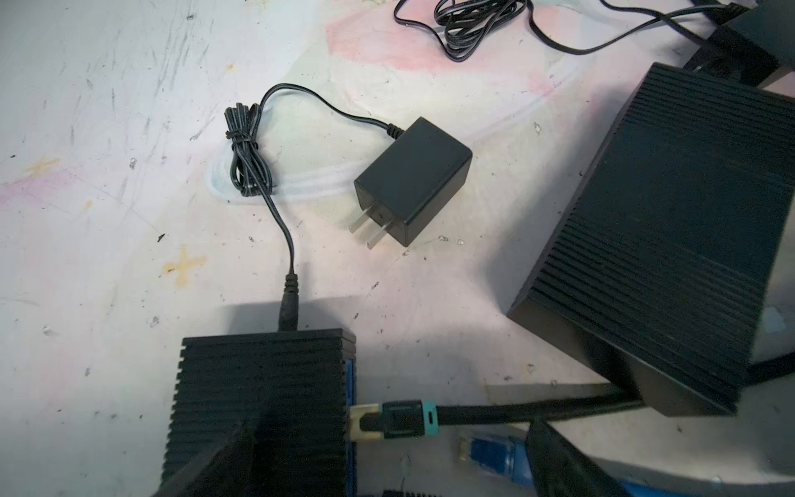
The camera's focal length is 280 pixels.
Hit the big switch at (671, 240) from its left side, as seen in the image: would it move toward the picture's middle?
=> no
If objects are stored in an array ordered by image column, with index 0 at the left, which gets index 0: the adapter at (413, 180) or the small switch at (262, 378)?
=> the small switch
If the arm slides the big switch at (671, 240) to the left in the image, does that move it away from or toward the teal plug at (400, 419)?
=> toward
Which side of the photo, bottom or top, should a crop start from so that the small switch at (262, 378) disappears before the blue plug at (485, 454)?
=> top
Suppose the image is rotated so its left edge becomes the top edge. Would the blue plug at (485, 454) be below or above the small switch at (262, 378)?
=> below
